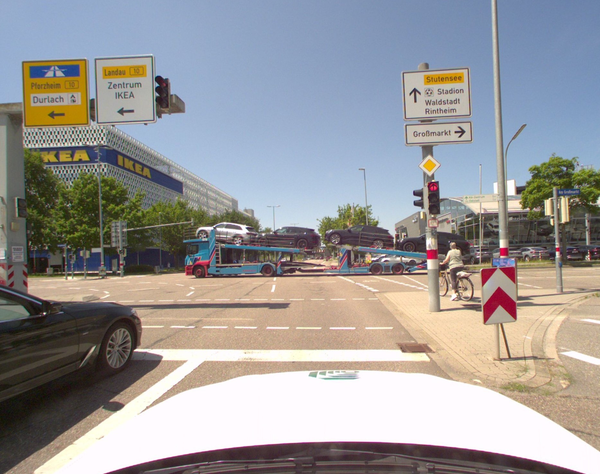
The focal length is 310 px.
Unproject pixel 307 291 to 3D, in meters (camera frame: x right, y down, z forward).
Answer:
(0.32, 2.18, 12.51)

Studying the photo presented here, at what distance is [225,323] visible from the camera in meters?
7.01

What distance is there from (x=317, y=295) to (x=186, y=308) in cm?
439

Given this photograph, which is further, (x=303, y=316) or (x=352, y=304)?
(x=352, y=304)

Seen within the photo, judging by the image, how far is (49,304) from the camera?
336 centimetres

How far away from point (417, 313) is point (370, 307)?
1479mm

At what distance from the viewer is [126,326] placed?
4.40 m

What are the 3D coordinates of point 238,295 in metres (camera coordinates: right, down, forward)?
(-2.26, 2.20, 11.95)

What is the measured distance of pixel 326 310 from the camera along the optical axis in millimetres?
8152

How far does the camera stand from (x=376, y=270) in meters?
20.9

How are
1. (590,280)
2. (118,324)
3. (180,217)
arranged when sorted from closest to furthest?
1. (118,324)
2. (590,280)
3. (180,217)

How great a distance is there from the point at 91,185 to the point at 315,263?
44.2m

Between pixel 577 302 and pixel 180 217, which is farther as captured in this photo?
pixel 180 217

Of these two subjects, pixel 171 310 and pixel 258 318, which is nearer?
pixel 258 318

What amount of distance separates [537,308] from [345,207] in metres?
61.5

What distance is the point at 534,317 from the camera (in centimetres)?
631

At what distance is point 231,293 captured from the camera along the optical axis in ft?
41.5

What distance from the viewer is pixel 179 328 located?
6.68m

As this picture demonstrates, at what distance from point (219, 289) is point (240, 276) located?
9757 millimetres

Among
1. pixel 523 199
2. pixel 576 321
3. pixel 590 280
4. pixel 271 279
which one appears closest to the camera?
pixel 576 321

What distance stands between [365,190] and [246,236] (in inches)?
575

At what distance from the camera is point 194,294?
13.0 metres

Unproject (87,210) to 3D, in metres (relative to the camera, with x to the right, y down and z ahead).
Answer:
(-31.42, -3.85, 50.23)
